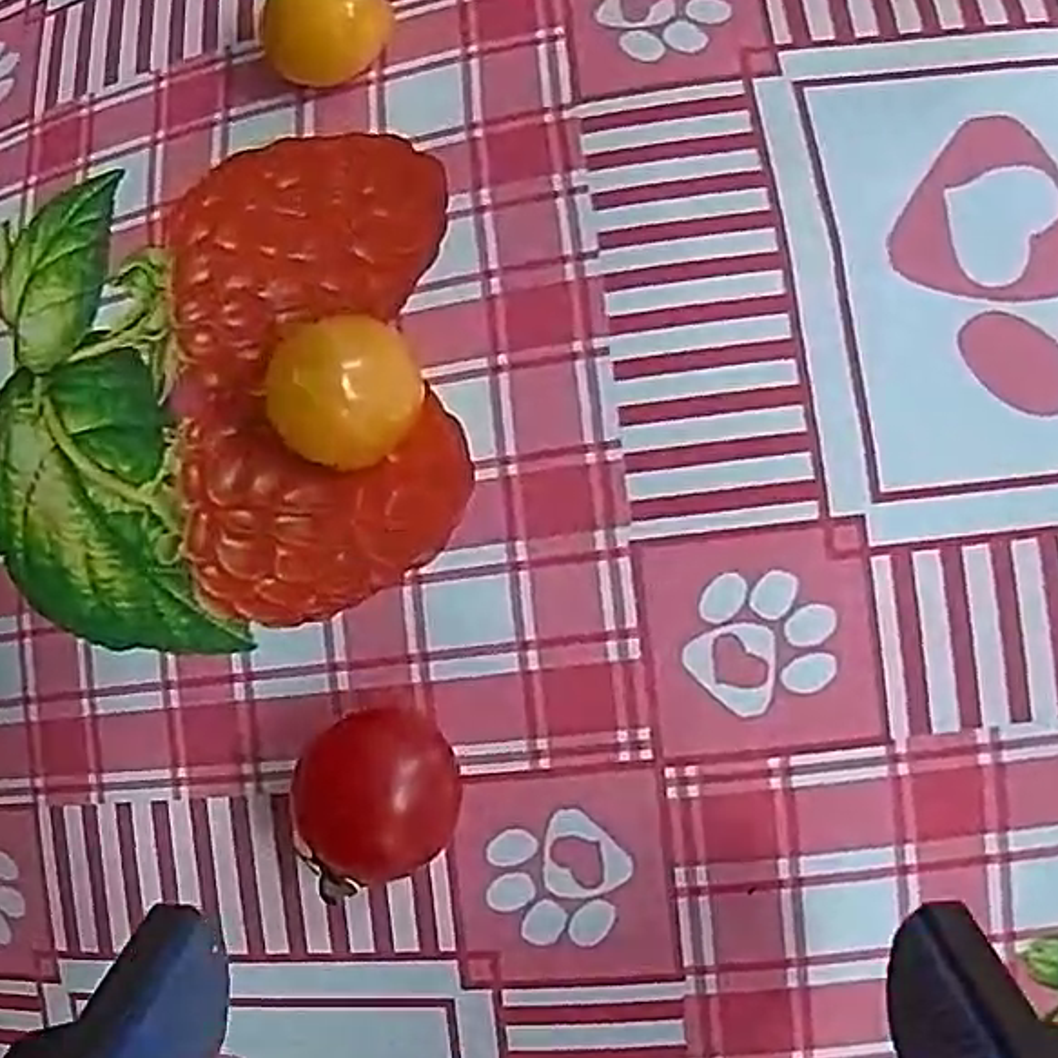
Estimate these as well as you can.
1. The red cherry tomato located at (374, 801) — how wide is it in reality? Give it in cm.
2.1 cm.
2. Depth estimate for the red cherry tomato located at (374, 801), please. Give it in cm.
13.4 cm.
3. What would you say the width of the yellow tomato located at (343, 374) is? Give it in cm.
2.1 cm.
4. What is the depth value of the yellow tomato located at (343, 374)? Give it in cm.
14.0 cm.
